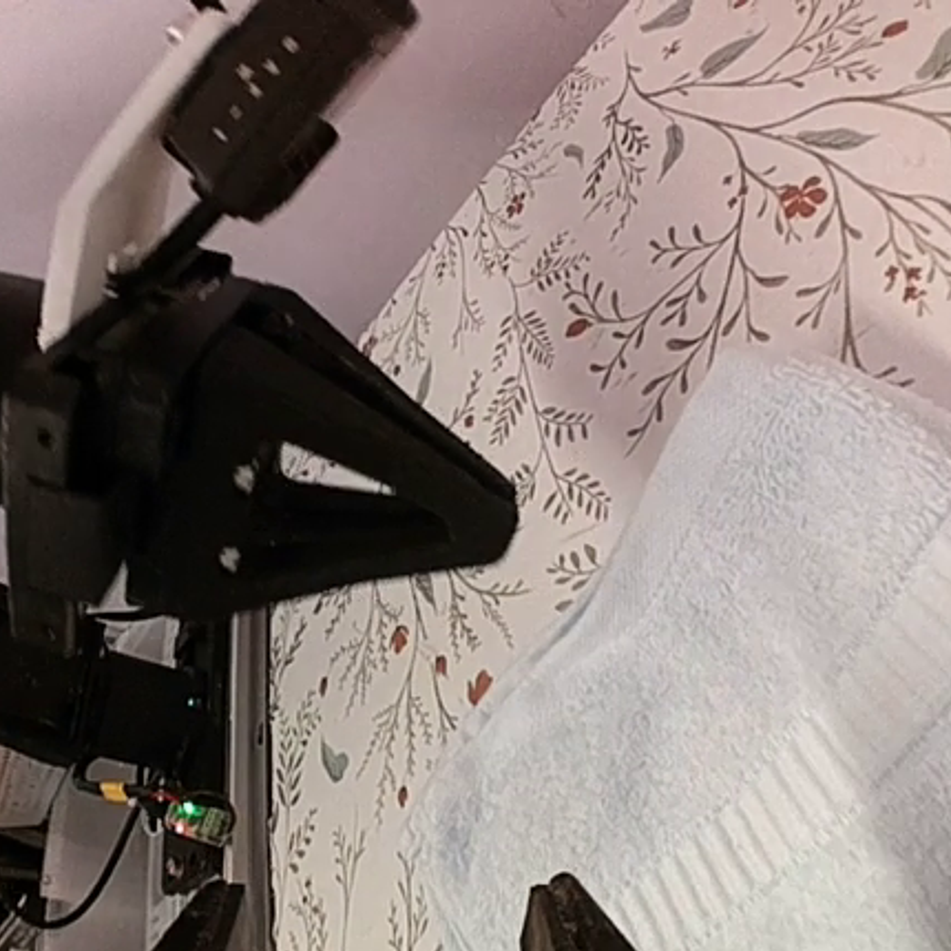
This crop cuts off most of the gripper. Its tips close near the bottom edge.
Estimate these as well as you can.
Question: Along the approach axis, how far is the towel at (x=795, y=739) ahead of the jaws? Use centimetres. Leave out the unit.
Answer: 3.5

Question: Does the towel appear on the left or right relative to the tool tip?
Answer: right

